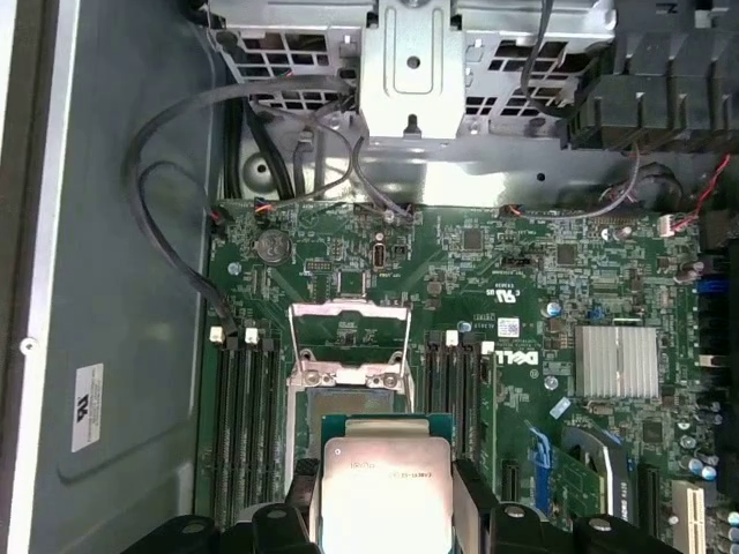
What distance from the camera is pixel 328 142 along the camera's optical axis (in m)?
0.305

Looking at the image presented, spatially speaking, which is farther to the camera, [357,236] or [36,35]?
[357,236]

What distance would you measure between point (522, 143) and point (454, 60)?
0.378 ft

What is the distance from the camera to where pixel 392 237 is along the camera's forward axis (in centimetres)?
28.4

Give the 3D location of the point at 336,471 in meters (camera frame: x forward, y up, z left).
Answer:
(0.143, -0.059, 0.010)

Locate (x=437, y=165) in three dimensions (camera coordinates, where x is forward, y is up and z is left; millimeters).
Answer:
(302, 78, -44)

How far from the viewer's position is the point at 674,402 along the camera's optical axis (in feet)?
0.893

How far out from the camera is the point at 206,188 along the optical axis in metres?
0.277

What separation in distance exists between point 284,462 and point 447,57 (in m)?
0.236

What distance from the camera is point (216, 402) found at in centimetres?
27.0

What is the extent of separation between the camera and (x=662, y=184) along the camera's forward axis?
0.925 ft

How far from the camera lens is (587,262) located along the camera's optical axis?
0.281 m

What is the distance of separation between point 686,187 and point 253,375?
0.291m

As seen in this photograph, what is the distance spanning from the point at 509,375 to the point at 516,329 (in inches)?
1.11

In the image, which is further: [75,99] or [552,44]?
[552,44]

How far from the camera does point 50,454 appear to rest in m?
0.146

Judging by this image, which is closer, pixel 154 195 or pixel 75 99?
pixel 75 99

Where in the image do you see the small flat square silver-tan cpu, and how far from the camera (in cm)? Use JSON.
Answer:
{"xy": [381, 486], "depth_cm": 14.3}
